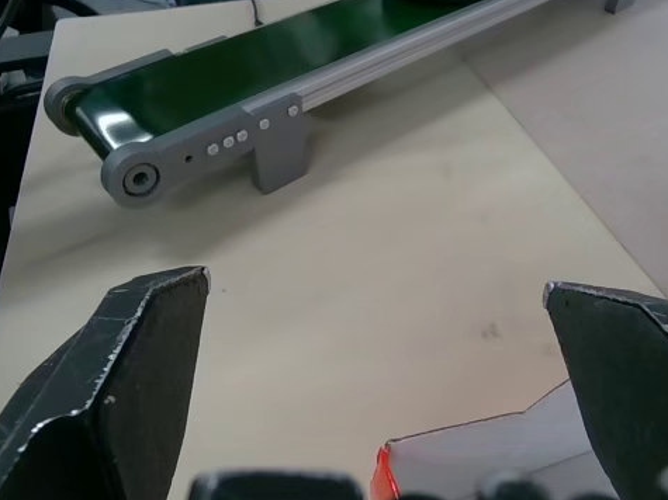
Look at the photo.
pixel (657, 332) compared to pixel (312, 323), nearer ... pixel (657, 332)
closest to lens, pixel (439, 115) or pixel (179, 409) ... pixel (179, 409)
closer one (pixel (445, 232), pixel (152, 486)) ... pixel (152, 486)
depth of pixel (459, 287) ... 320 mm
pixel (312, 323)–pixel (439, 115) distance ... 226 mm
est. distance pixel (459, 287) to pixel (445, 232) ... 46 mm
